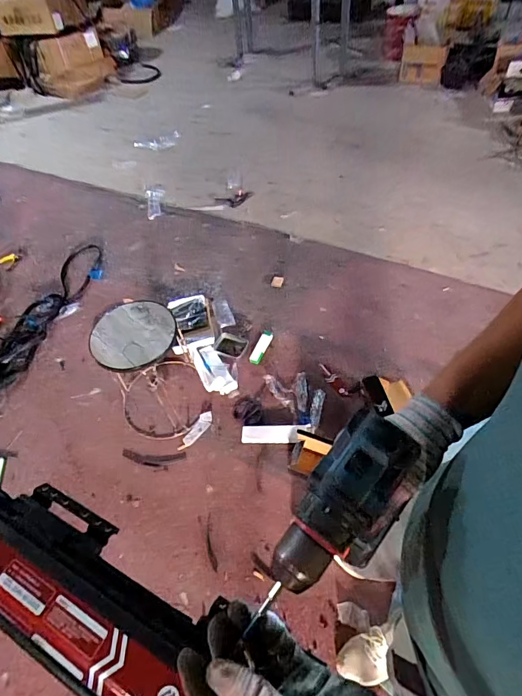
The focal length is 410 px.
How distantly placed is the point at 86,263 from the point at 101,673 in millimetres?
2486

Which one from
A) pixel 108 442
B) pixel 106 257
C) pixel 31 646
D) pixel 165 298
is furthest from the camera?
pixel 106 257

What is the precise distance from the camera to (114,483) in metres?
1.573

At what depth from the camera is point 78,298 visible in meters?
2.378

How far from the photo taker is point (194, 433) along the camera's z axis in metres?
1.662

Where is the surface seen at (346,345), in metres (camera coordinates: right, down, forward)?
(0.402, -0.011, 1.913)

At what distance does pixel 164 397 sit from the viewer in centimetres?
173.9

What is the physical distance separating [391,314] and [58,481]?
1653mm

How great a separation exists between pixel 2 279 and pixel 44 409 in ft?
3.652

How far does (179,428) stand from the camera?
5.568 feet

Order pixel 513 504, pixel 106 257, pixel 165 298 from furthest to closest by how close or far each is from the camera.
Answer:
1. pixel 106 257
2. pixel 165 298
3. pixel 513 504

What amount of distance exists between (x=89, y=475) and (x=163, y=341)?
669 mm

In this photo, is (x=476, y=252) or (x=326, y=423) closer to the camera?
(x=326, y=423)

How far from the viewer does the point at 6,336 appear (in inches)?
83.34

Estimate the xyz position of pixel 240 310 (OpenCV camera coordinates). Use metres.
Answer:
(-0.109, -0.198, 2.143)

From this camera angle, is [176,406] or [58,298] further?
[58,298]

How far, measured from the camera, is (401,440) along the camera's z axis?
0.306m

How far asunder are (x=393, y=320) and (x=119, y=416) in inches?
53.37

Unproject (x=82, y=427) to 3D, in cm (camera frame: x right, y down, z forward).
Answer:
(-76.2, 34.1, 174.4)

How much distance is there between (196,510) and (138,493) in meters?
0.243

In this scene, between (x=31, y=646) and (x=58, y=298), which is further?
(x=58, y=298)

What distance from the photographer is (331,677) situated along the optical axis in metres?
0.287

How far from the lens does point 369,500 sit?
297mm
